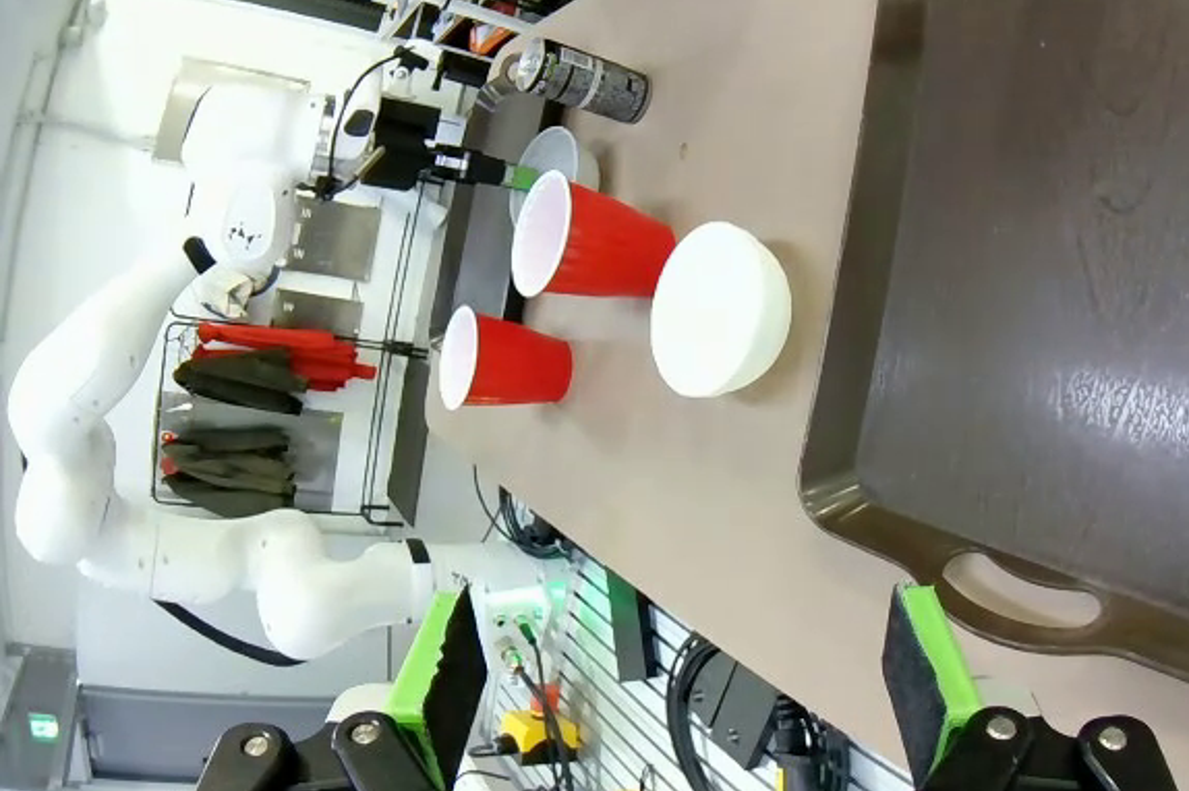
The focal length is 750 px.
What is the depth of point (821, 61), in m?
0.467
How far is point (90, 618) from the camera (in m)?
3.148
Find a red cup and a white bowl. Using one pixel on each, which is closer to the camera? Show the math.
Red cup: at (583, 241), depth ~ 52.7 cm
White bowl: at (719, 321), depth ~ 45.2 cm
Depths: 45.2 < 52.7
Answer: white bowl
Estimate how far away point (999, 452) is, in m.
0.337
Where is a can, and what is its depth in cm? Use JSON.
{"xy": [576, 79], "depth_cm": 61.0}
